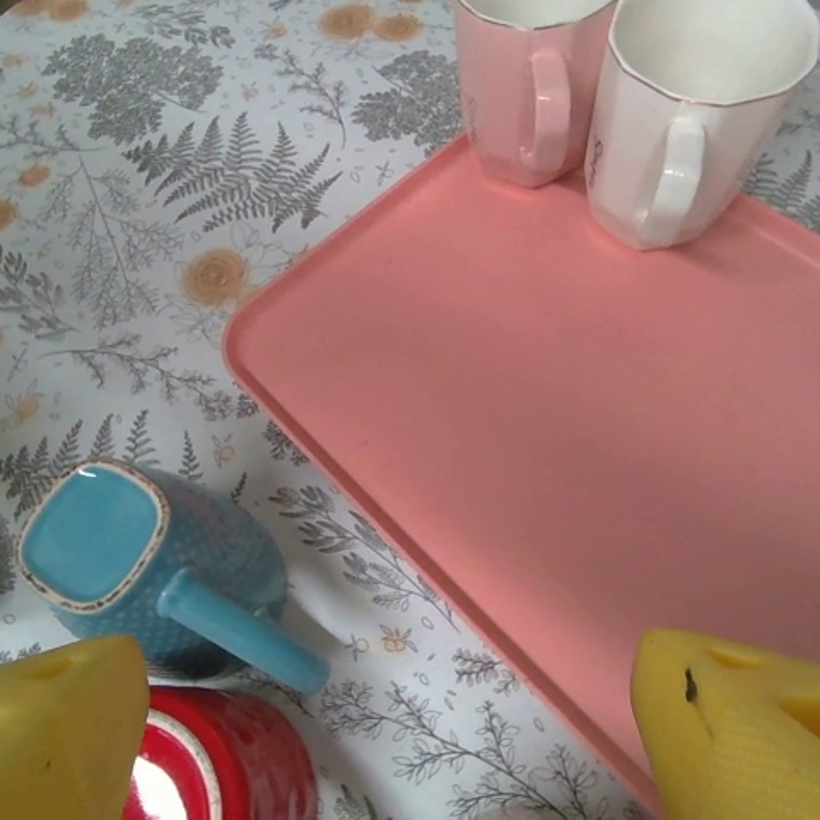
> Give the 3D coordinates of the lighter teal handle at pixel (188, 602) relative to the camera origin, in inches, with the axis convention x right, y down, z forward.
[-2.6, 2.6, 8.8]
